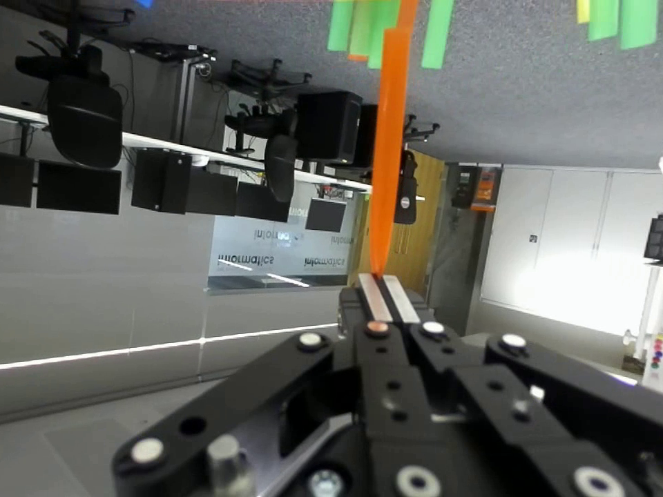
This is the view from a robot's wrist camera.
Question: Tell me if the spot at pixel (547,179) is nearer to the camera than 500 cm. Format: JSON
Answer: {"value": false}

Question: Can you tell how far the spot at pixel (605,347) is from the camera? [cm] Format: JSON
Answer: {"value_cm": 563.3}

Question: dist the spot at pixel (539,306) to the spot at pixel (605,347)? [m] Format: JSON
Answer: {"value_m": 0.847}

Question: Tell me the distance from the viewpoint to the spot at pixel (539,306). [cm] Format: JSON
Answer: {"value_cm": 624.0}

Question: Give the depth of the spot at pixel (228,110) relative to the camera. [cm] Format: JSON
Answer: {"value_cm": 399.1}

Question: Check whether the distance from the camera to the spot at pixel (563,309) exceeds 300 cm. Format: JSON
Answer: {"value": true}

